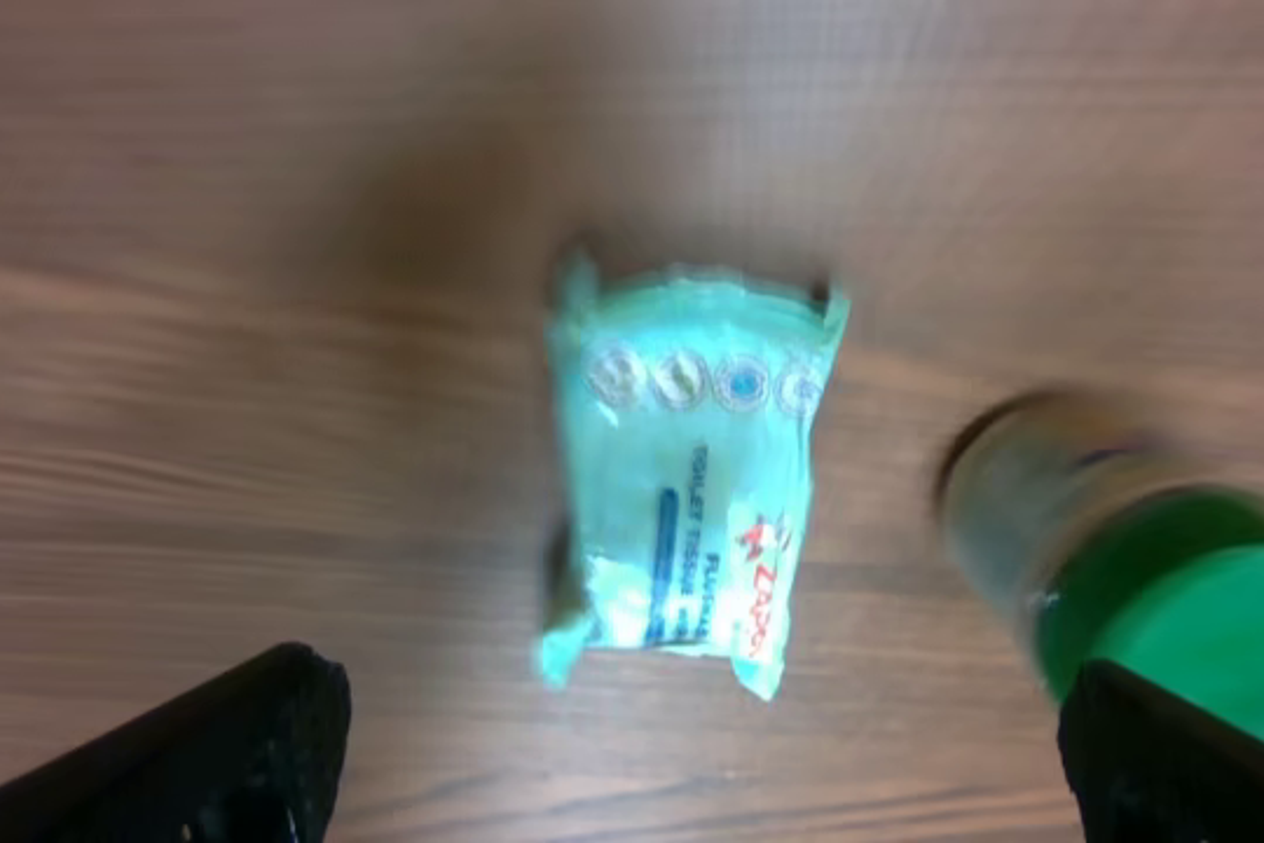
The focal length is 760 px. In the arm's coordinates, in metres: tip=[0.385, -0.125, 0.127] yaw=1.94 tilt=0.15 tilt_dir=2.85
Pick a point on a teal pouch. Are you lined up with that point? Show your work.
Teal pouch: pixel (696, 352)
Spot straight below the gripper: (655, 428)
Gap right in the picture ≈ 0.009 m
Gap up in the picture ≈ 0.019 m
Picture right, in the arm's axes = (cos(yaw), sin(yaw)) = (cos(1.94), sin(1.94)) = (-0.361, 0.933)
Picture up, in the arm's axes = (-sin(yaw), cos(yaw)) = (-0.933, -0.361)
Move = gap right × picture right + gap up × picture up = 0.009 × (-0.361, 0.933) + 0.019 × (-0.933, -0.361) = (-0.021, 0.002) m
Goal = tip + move = (0.385, -0.125) + (-0.021, 0.002) = (0.364, -0.123) m
Length of the move = √((-0.021)² + 0.002²) = 0.021 m
Lined up (within 0.02 m)? 0.021 ≥ 0.02, so no
